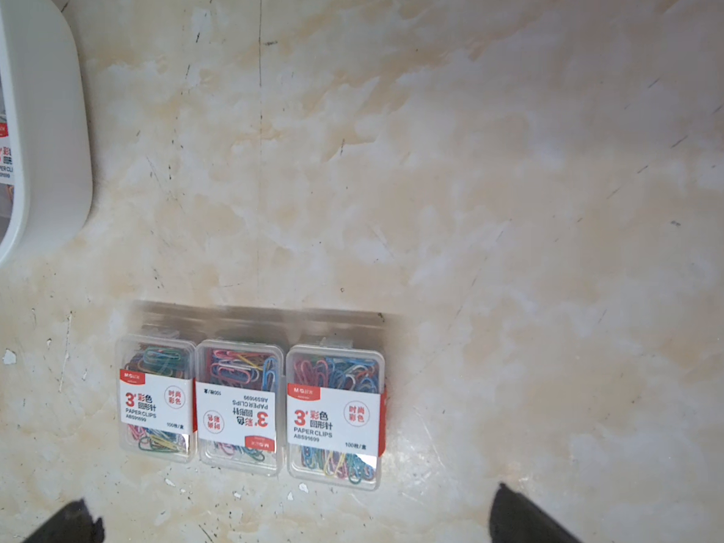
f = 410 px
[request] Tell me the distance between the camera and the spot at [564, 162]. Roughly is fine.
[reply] roughly 21cm
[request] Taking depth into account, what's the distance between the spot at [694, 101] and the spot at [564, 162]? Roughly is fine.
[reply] roughly 5cm
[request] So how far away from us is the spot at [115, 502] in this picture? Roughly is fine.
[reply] roughly 27cm
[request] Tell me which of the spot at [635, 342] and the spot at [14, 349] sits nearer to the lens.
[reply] the spot at [635, 342]
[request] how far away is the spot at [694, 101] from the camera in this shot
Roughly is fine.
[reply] roughly 20cm
